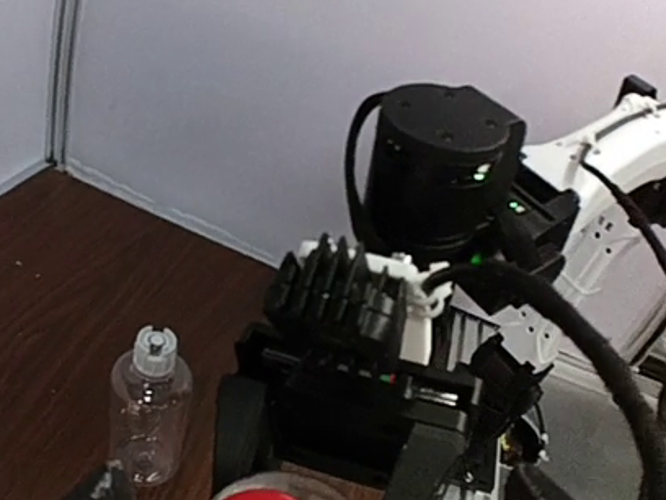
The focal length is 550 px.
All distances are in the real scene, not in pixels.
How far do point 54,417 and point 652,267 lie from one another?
0.787 m

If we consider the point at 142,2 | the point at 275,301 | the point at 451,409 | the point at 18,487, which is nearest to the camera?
the point at 275,301

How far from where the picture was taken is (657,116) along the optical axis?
14.97 inches

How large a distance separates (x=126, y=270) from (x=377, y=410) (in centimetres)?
58.6

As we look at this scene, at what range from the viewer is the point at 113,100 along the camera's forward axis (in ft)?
2.649

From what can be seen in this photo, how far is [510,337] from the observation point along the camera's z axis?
558 mm

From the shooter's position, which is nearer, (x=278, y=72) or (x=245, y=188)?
(x=278, y=72)

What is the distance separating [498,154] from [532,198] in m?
0.113

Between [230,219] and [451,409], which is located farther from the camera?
[230,219]

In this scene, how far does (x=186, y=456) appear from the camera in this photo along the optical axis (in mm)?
519

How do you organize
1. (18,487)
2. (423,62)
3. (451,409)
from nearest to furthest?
(451,409)
(18,487)
(423,62)

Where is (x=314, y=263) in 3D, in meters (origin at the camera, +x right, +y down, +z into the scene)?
(-0.005, 0.004, 0.147)

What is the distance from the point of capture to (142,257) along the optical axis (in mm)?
734

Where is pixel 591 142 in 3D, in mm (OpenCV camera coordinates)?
(182, -72, 351)

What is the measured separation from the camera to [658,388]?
82.1cm

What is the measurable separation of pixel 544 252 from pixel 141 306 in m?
0.520

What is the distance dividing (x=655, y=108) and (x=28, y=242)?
0.749 metres

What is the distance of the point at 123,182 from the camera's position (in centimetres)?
86.5

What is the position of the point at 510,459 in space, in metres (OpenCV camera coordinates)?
(0.221, 0.264, 0.632)

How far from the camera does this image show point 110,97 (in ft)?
2.644

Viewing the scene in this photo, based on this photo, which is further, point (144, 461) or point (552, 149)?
point (144, 461)

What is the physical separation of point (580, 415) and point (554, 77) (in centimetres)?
47.2

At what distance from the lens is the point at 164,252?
755 mm
